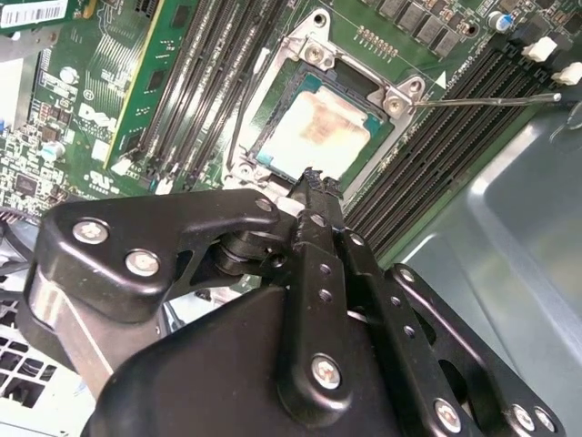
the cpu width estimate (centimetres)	4.3
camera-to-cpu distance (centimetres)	18.3
